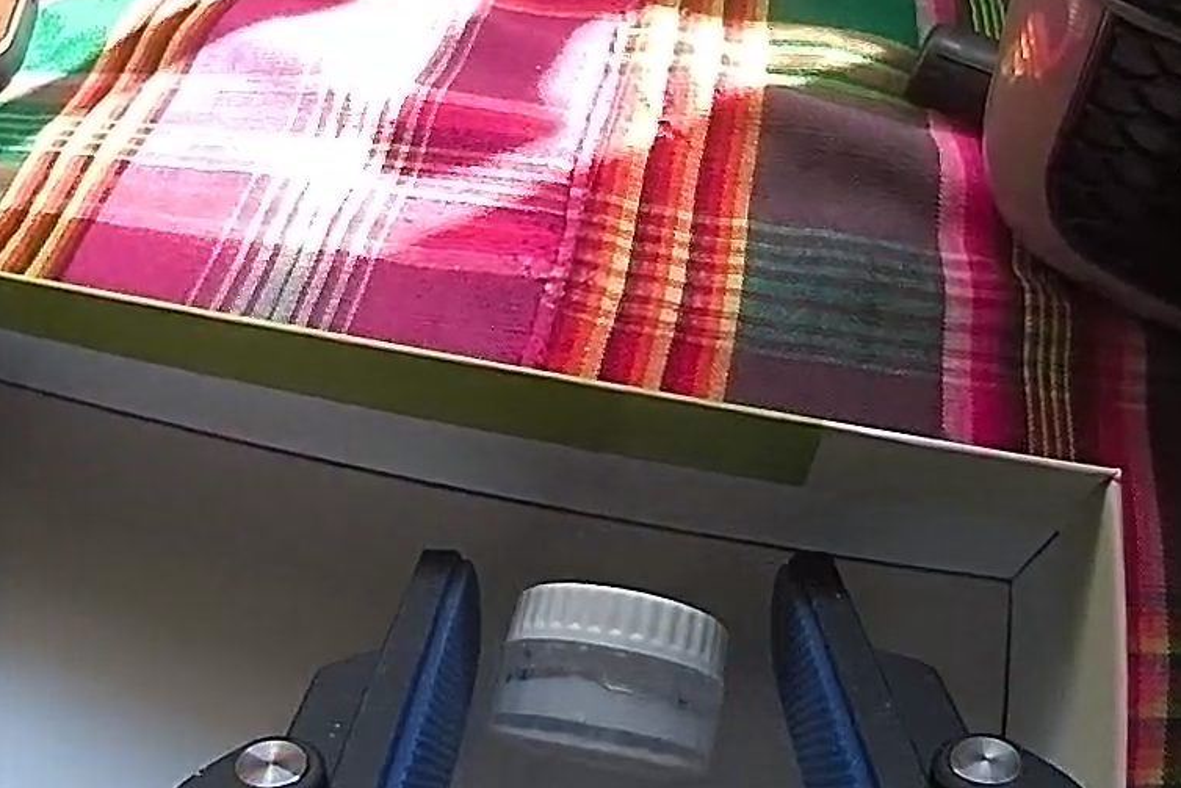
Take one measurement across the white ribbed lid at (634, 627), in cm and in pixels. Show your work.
Actual size ≈ 2.4 cm
Opposite edges: (516, 605), (724, 644)
Size in pixels = sqrt((724 - 516)^2 + (644 - 605)^2) = 212 px
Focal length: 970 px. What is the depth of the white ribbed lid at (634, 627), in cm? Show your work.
Distance = focal length * actual size / size in pixels = 970 * 2.4 / 212 = 11.0 cm
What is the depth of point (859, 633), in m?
0.098
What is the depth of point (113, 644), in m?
0.126
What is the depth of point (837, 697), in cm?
8.7
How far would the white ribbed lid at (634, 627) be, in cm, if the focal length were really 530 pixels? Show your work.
Distance = focal length * actual size / size in pixels = 530 * 2.4 / 212 = 6.0 cm
